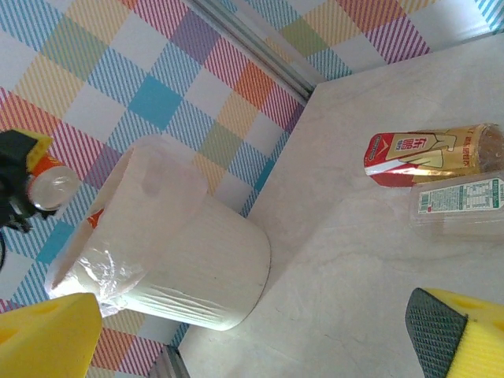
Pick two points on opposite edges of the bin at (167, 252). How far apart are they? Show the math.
Actual size ≈ 36.8 cm
Edge pixels: (91, 208), (251, 311)
Apparent size = √((251 - 91)² + (311 - 208)²) = 190 px
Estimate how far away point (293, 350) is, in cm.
43.6
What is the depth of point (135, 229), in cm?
41.7
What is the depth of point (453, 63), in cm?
46.0
